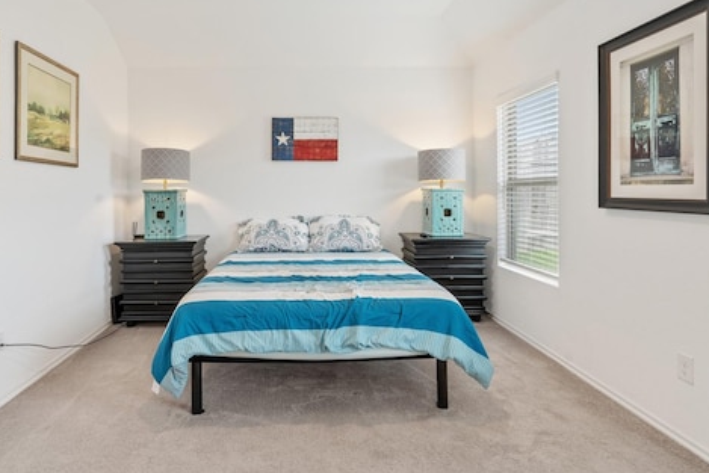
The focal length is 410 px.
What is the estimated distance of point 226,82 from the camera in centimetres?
400

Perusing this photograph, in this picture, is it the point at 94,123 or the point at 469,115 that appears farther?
the point at 469,115

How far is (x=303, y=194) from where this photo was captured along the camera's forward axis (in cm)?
419

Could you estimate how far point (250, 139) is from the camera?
4.07 meters

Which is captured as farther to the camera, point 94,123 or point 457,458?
point 94,123

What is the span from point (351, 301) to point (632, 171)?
1684 mm

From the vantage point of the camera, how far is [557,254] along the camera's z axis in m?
3.18

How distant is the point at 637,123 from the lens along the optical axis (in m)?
2.35

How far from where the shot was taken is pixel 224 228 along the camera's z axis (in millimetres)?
4116

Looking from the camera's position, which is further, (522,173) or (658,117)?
(522,173)

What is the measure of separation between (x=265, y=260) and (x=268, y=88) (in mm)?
1905

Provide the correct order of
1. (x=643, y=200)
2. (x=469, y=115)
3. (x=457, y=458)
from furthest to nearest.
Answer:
(x=469, y=115) → (x=643, y=200) → (x=457, y=458)

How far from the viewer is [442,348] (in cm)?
227

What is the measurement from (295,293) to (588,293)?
1.84 m

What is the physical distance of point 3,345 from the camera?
217cm

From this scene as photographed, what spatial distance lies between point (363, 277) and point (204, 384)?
3.92ft

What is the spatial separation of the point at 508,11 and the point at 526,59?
0.40 meters

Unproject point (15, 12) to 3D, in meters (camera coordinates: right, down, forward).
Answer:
(-2.07, -1.36, 2.18)

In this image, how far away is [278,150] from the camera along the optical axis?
410 centimetres

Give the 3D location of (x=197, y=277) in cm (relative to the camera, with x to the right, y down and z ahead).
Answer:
(-149, 38, 374)

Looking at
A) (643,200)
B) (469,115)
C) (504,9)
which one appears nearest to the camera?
(643,200)

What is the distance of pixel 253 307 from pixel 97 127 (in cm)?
244

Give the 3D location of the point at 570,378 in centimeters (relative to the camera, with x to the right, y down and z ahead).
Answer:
(133, 87, 283)
